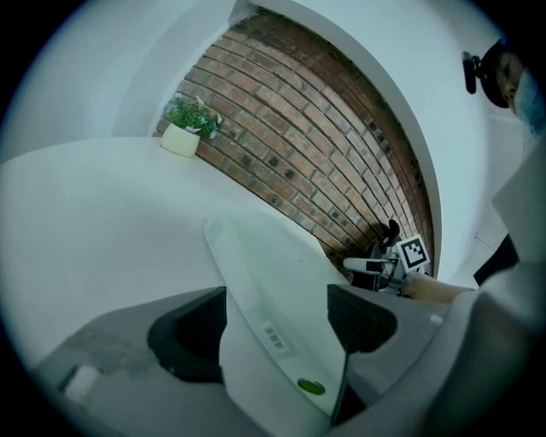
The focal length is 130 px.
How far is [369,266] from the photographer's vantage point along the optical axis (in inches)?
8.25

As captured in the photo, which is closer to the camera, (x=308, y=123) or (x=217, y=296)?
(x=217, y=296)

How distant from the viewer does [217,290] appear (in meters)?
0.07

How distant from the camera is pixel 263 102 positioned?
355 mm

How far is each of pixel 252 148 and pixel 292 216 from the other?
0.32 metres

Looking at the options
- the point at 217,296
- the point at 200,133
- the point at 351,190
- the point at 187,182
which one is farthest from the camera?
the point at 351,190

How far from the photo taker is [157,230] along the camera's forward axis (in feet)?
0.47

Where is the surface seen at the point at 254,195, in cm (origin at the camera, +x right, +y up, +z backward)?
(-8.7, 10.3, -50.6)

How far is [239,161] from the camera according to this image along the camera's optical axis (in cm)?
44.5

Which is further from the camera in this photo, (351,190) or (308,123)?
(351,190)

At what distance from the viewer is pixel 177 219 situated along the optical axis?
0.603 ft

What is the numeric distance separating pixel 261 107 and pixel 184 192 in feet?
1.27

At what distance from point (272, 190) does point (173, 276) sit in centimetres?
43.9

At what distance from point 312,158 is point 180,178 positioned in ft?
1.45

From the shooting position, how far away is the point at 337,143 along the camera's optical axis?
0.43 metres

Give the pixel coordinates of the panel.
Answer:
[273, 282]

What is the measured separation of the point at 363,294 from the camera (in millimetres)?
58

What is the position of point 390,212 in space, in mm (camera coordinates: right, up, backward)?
(647, 45, -590)
